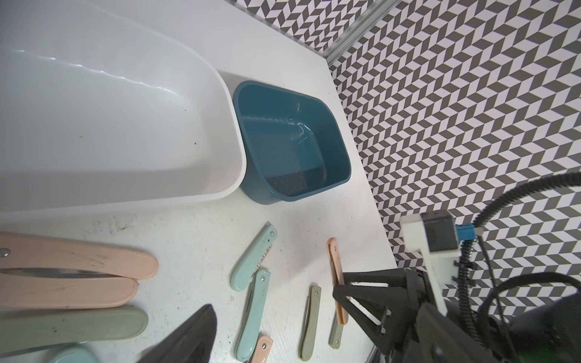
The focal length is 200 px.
If I'm looking through this camera, how far away is the spot at pixel (442, 101), in metres? A rough figure will do. Number only. -> 0.55
What's the distance from my viewpoint to the spot at pixel (347, 116), in metres? A rough figure will do. Number only. -> 0.72
How far from the camera would you say the spot at pixel (403, 60) is, in metres? A rough figure will do. Number only. -> 0.59
